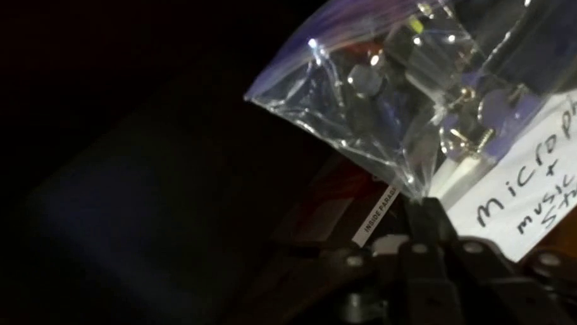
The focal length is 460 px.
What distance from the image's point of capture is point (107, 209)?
0.561 meters

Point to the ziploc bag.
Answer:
[453, 76]

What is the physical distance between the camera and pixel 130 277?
0.552 meters

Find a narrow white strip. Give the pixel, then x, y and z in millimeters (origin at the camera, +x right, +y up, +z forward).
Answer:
(375,218), at (72, -46, 376)

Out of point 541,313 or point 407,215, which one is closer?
point 541,313

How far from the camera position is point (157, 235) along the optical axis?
568mm

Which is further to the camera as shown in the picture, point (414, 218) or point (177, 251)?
point (177, 251)

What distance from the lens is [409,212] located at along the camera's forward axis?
0.148 meters

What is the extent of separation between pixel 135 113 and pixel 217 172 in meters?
0.121

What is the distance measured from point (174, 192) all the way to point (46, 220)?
13.7cm

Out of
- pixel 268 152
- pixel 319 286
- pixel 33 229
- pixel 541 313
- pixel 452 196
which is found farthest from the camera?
pixel 268 152

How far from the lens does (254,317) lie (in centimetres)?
9.9

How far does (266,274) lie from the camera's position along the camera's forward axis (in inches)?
21.48

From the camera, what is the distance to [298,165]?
62.6 centimetres

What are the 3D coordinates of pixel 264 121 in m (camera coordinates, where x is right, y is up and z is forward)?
(-0.031, 0.054, 0.625)

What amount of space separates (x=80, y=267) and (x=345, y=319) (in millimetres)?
494

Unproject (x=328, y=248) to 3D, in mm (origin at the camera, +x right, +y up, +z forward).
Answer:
(35, -74, 401)

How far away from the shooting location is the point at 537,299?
0.091 meters

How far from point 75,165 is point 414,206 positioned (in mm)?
501
